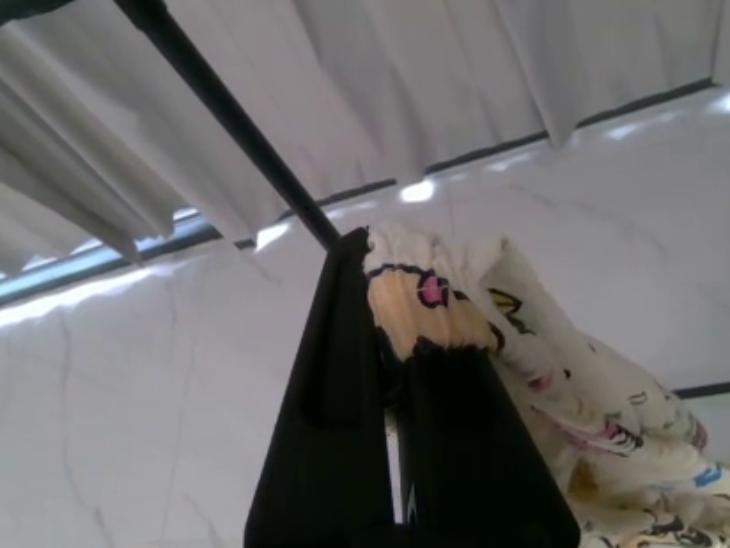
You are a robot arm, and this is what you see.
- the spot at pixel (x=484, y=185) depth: 1.53 m
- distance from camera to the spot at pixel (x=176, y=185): 1.52 m
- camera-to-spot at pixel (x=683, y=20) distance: 1.29 m
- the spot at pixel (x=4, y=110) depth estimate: 1.37 m
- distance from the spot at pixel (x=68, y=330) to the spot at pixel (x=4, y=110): 0.81 m
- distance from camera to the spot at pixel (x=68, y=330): 1.90 m
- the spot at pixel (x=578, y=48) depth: 1.34 m
